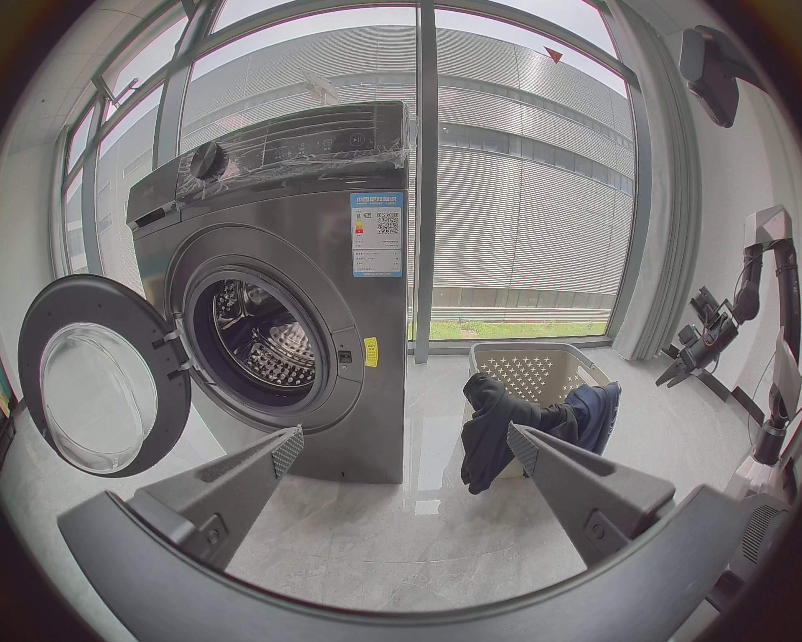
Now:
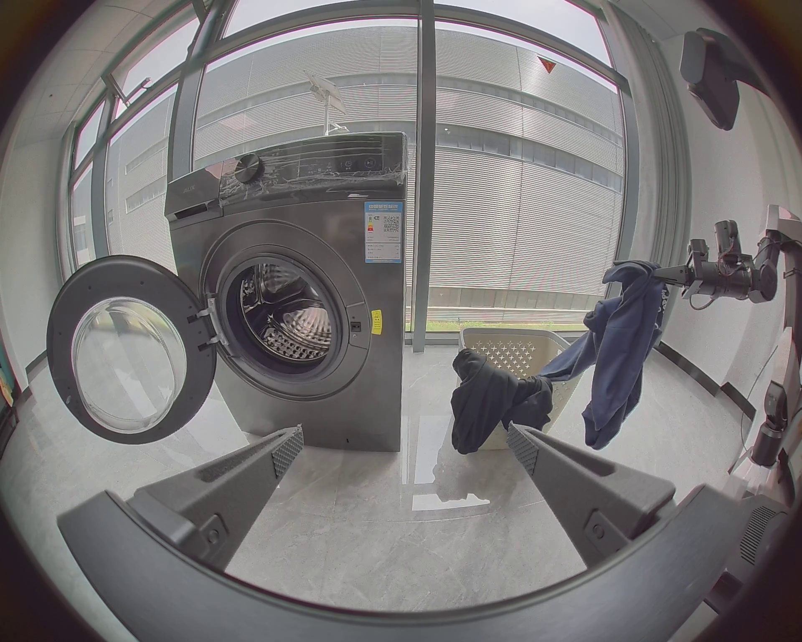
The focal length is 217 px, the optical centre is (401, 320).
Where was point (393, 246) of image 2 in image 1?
[390, 254]
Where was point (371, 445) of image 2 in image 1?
[369, 477]
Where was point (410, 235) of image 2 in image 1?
[411, 235]
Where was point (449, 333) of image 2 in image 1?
[454, 341]
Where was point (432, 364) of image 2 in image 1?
[436, 377]
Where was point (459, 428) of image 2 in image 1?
[471, 468]
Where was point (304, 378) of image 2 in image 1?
[290, 410]
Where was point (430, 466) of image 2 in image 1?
[435, 496]
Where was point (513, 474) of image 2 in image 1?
[527, 504]
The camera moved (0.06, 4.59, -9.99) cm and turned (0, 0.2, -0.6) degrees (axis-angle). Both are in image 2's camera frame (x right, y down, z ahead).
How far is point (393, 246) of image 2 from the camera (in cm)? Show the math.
In image 1: (390, 254)
Lens distortion: small
Without the rotation = (390, 254) rotated by (0, -0.2, 0.6) degrees = (390, 254)
Parallax in y = 254 - 246 = 8 px, too small to triangulate
Estimated depth ≈ 37.8 cm
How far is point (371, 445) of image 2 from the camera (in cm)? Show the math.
In image 1: (369, 477)
Lens distortion: too large to triangulate
Estimated depth ≈ 61.9 cm
